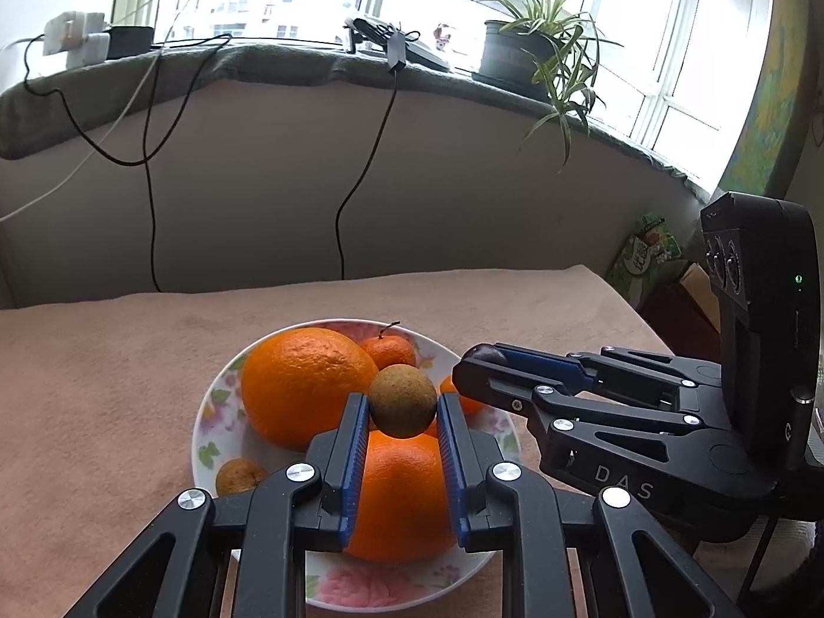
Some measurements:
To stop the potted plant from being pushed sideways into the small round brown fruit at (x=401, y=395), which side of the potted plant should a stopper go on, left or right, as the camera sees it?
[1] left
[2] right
1
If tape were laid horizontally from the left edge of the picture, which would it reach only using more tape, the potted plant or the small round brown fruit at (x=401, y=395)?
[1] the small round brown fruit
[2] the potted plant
2
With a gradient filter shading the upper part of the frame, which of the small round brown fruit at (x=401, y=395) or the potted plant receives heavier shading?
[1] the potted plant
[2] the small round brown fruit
1
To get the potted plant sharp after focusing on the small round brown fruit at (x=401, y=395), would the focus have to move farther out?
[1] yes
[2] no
1
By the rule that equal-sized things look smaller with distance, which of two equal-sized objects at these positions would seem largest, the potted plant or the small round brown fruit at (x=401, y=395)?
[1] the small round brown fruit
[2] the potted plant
1
